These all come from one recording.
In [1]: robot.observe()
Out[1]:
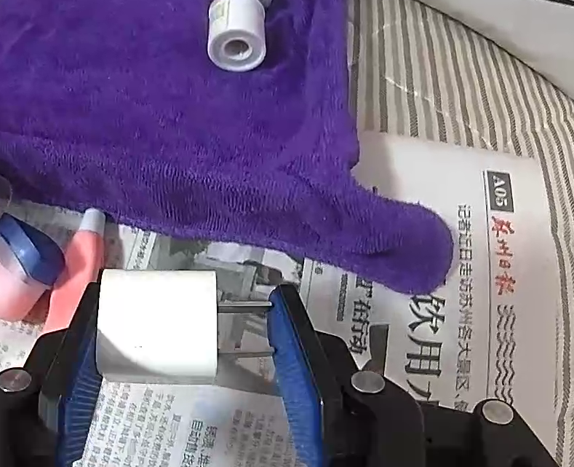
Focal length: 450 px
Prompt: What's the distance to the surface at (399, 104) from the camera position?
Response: That's 222 mm.

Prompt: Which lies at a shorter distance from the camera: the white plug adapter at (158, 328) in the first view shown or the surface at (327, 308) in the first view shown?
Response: The closer one is the white plug adapter at (158, 328) in the first view shown.

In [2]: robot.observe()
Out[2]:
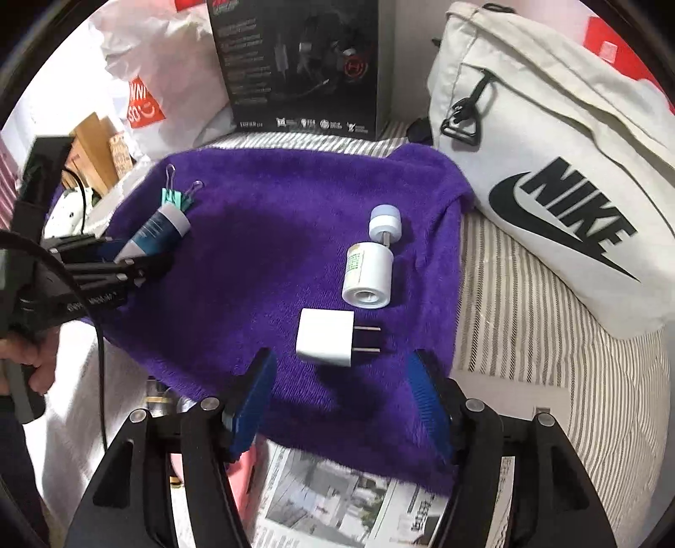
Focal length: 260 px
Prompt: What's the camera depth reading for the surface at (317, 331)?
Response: About 130 mm.

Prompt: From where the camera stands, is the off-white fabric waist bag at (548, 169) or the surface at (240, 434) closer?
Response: Should be the surface at (240, 434).

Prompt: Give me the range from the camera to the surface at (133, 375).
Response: The surface at (133, 375) sits about 147 mm away.

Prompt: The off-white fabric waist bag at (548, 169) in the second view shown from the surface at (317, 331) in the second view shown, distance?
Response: 188 mm or so.

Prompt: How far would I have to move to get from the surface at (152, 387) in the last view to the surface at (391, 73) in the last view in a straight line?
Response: I'd say 418 mm.

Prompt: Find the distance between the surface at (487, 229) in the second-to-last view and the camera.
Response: Maybe 184 mm.

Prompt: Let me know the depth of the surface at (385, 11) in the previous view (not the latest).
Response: Estimated at 263 mm.

